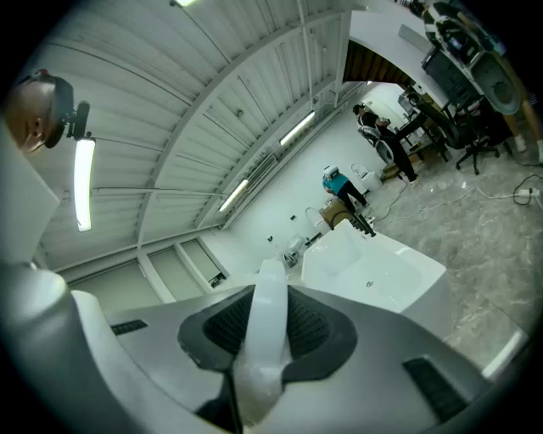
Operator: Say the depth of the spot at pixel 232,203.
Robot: 4.22 m
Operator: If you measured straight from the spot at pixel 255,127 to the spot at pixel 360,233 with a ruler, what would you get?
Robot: 2.66 m
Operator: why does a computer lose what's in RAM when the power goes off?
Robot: RAM is volatile, so it needs constant power to hold its data.
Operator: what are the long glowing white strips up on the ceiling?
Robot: Ceiling light fixtures
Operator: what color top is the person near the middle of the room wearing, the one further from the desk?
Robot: They're wearing a teal or blue top.
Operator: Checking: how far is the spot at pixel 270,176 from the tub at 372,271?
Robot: 3.49 m
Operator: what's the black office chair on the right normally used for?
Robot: It's used for sitting on, usually at a desk.
